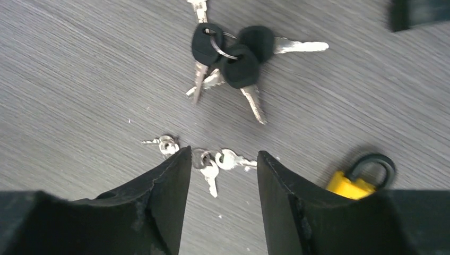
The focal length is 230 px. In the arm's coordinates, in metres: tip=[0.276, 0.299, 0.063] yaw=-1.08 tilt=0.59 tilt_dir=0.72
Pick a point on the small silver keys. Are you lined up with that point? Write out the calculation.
Small silver keys: pixel (227, 158)
Spot straight below the gripper: (231, 130)
Offset right in the picture ≈ -0.003 m
Offset up in the picture ≈ -0.027 m
Picture right, in the arm's axes = (cos(yaw), sin(yaw)) = (cos(-1.08), sin(-1.08)) = (0.471, -0.882)
Picture up, in the arm's axes = (-sin(yaw), cos(yaw)) = (0.882, 0.471)
Move = offset right × picture right + offset up × picture up = -0.003 × (0.471, -0.882) + (-0.027) × (0.882, 0.471) = (-0.025, -0.010) m
Target = tip + move = (0.276, 0.299) + (-0.025, -0.010) = (0.251, 0.289) m
Length of the move = √((-0.025)² + (-0.010)²) = 0.027 m
Lined up (within 0.02 m)? 0.027 ≥ 0.02, so no
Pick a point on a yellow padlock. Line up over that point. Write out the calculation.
Yellow padlock: pixel (353, 182)
Spot straight below the gripper: (231, 130)
Offset right in the picture ≈ 0.099 m
Offset up in the picture ≈ -0.034 m
Picture right, in the arm's axes = (cos(yaw), sin(yaw)) = (cos(-1.08), sin(-1.08)) = (0.471, -0.882)
Picture up, in the arm's axes = (-sin(yaw), cos(yaw)) = (0.882, 0.471)
Move = offset right × picture right + offset up × picture up = 0.099 × (0.471, -0.882) + (-0.034) × (0.882, 0.471) = (0.017, -0.103) m
Target = tip + move = (0.276, 0.299) + (0.017, -0.103) = (0.293, 0.196) m
Length of the move = √(0.017² + (-0.103)²) = 0.104 m
Lined up already (within 0.02 m)? 0.104 ≥ 0.02, so no
